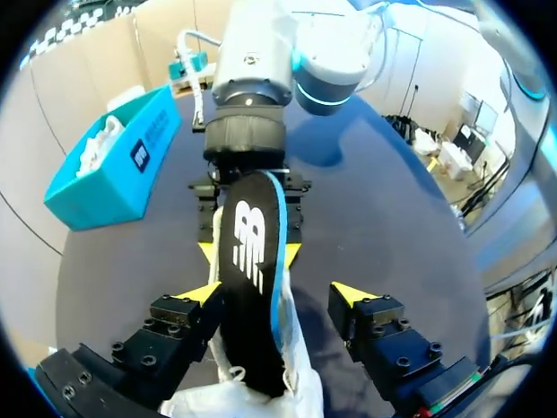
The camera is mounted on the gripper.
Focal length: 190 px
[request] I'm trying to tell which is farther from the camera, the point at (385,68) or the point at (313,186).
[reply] the point at (385,68)
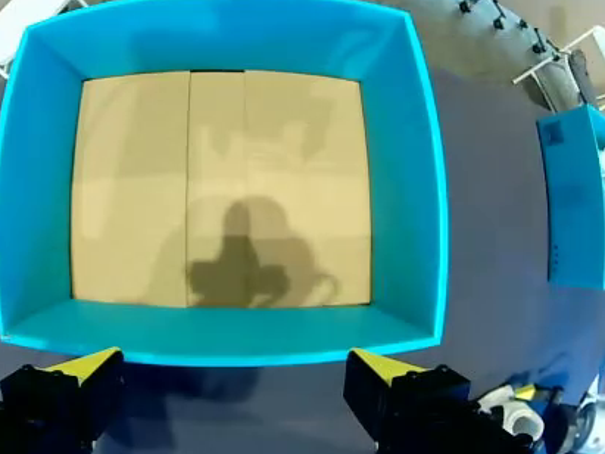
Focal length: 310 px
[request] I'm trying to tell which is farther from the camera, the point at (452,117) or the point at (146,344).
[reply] the point at (452,117)
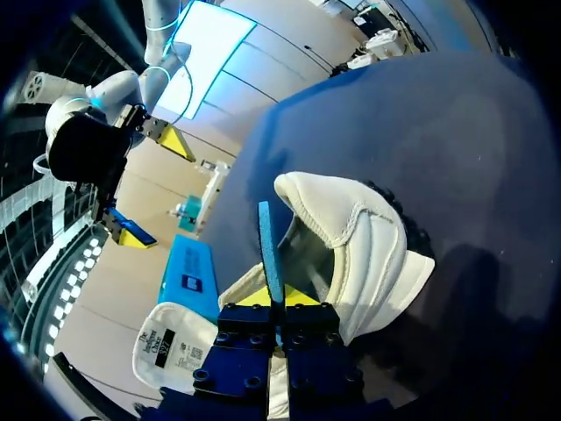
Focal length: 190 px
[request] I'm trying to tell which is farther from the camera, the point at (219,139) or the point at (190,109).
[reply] the point at (219,139)
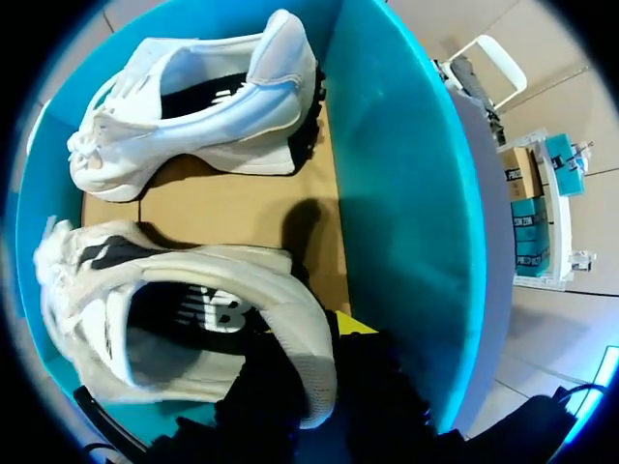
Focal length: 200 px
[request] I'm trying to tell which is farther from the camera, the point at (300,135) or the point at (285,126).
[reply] the point at (300,135)
